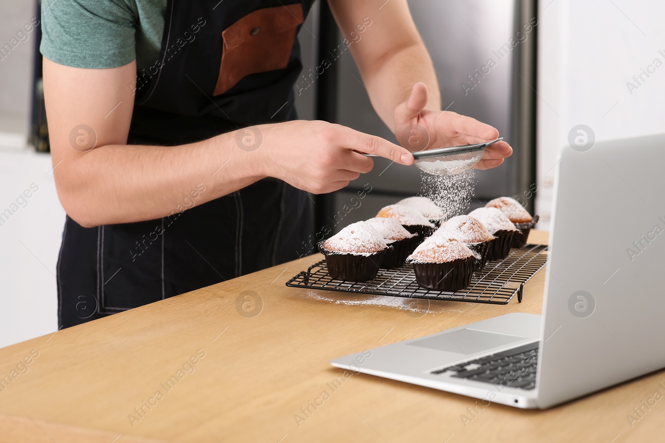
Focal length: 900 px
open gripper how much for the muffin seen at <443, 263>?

~76 mm.

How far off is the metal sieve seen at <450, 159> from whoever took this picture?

~1010 mm.

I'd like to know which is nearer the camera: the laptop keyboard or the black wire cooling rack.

The laptop keyboard.

